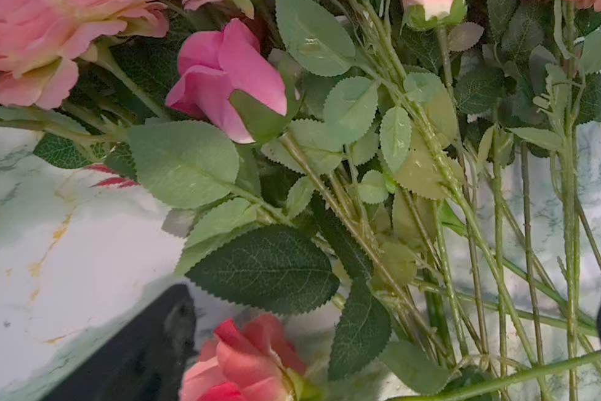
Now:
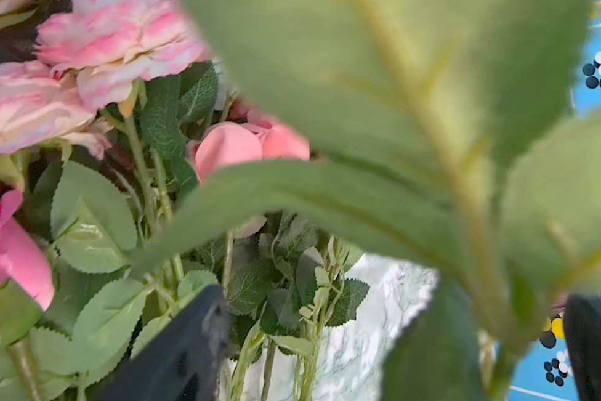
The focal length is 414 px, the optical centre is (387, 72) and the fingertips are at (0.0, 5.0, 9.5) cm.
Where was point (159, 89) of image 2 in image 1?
out of view
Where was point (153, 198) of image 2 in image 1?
[362, 12]
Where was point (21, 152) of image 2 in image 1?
out of view
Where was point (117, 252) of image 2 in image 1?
[342, 58]
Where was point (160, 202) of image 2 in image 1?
[368, 14]
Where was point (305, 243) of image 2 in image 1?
[530, 43]
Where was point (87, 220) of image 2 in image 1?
[308, 36]
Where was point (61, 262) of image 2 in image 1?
[301, 69]
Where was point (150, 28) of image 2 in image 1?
out of view
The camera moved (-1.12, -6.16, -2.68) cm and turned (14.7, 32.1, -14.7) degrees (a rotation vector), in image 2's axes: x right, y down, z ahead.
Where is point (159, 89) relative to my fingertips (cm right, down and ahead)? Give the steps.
In image 1: out of view, so can't triangulate
Estimated depth ~ 21.5 cm
Right of the camera = (x - centre x) * depth / focal length = (159 - 387) * 21.5 / 414 = -11.8 cm
Down from the camera = (y - centre y) * depth / focal length = (89 - 72) * 21.5 / 414 = 0.9 cm
Offset = (right, down, depth) - fingertips = (-11.8, 0.9, 21.5) - (0.0, 5.0, 9.5) = (-11.8, -4.1, 12.0) cm
Between the fingers? no
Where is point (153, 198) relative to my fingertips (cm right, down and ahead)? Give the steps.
In image 1: (362, 12)
Lens distortion: small, but non-square pixels can throw off triangulation
Estimated depth ~ 22.8 cm
Right of the camera ~ -13.0 cm
Down from the camera ~ 6.5 cm
Offset = (right, down, depth) - fingertips = (-13.0, 6.5, 22.8) - (0.0, 5.0, 9.5) = (-13.0, 1.5, 13.3) cm
Between the fingers? no
